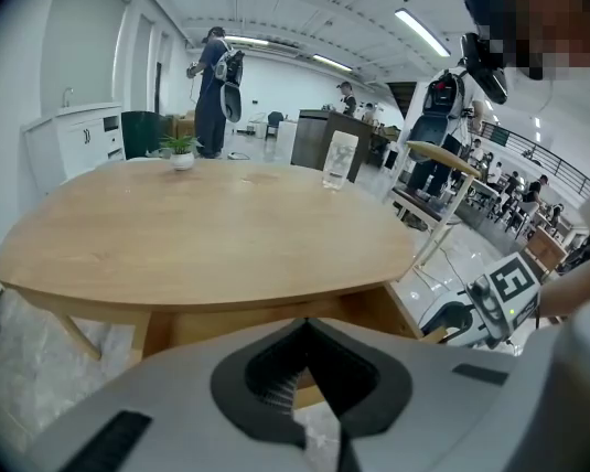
Q: Would you say the surface at x=422, y=260 sits under 60 cm away from the camera?
A: No
Q: What's the depth of the surface at x=184, y=118 in this frame? Give it in cm. Tell me briefly.
A: Depth: 260.8 cm.
Q: Q: distance between the surface at x=184, y=118 and the surface at x=307, y=169? Give it in cm. Tell me briefly.
A: Somewhere around 372.8 cm.
